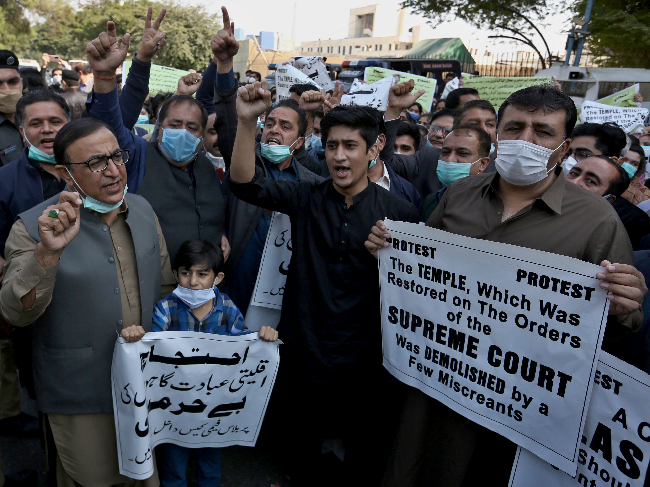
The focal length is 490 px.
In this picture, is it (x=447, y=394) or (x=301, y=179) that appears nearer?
(x=447, y=394)

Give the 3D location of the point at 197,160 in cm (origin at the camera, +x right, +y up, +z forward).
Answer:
(-87, 56, 331)

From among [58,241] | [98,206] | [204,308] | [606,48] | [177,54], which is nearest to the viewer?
[58,241]

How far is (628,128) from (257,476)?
7.33 meters

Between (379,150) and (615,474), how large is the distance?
198 centimetres

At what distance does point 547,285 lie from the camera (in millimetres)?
1934

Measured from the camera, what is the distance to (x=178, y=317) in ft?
8.82

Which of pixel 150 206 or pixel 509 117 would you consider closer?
pixel 509 117

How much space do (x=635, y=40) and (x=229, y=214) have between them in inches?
749

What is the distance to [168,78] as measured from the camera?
749cm

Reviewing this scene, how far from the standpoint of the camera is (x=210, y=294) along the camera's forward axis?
8.83 feet

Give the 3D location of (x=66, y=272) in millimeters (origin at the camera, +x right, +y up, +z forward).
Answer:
(-1167, -130, 2185)

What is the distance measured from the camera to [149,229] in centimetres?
255

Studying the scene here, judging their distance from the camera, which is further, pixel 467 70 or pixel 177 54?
pixel 177 54

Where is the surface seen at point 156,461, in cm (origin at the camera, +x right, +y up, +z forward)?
(-101, -131, 291)

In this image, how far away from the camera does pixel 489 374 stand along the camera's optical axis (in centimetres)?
214

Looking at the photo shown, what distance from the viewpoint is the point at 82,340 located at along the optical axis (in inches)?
90.1

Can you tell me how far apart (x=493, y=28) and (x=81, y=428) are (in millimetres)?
25155

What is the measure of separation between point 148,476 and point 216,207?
166 centimetres

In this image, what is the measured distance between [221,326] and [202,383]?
327 millimetres

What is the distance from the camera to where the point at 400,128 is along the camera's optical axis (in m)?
4.89

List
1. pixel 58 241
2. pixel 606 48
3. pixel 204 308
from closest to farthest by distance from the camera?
pixel 58 241 < pixel 204 308 < pixel 606 48

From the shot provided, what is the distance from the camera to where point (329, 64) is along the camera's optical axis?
20.3m
